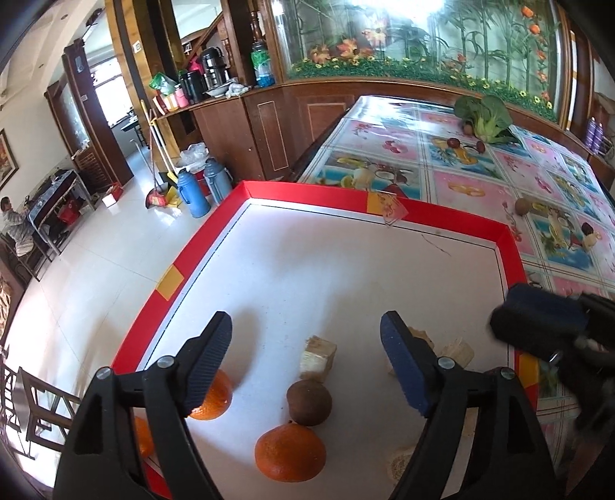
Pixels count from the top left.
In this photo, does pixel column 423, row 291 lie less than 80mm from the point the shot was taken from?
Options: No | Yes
No
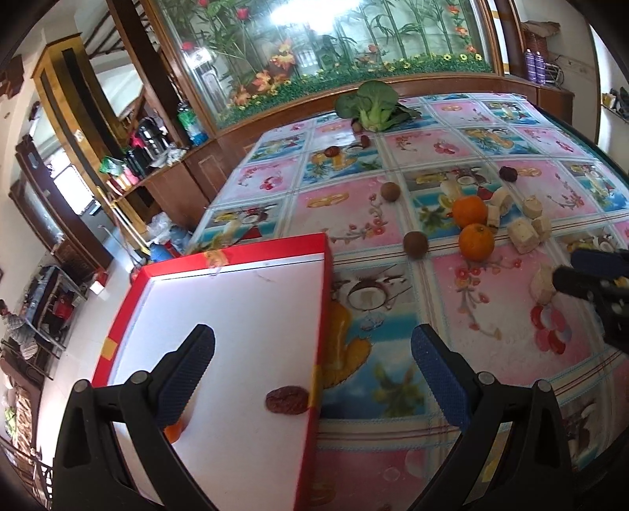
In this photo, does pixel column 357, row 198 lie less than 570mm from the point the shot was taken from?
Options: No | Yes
Yes
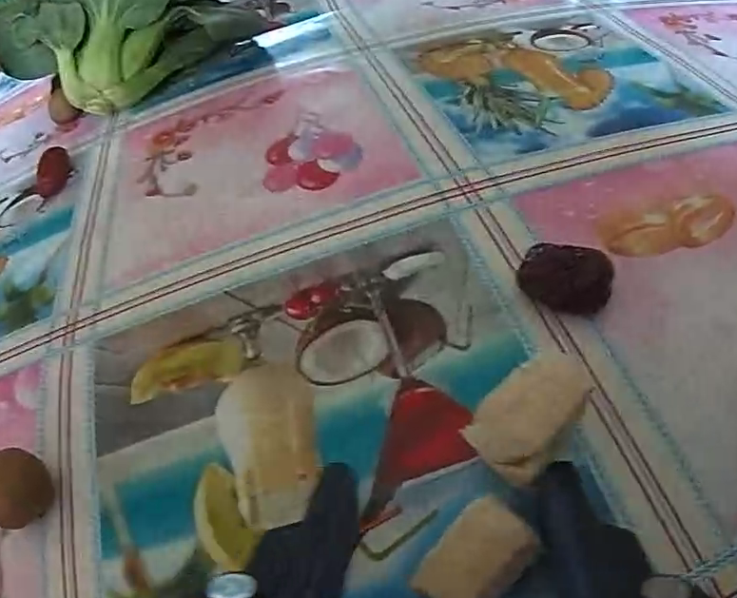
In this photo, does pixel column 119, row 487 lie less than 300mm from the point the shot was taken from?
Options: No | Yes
Yes
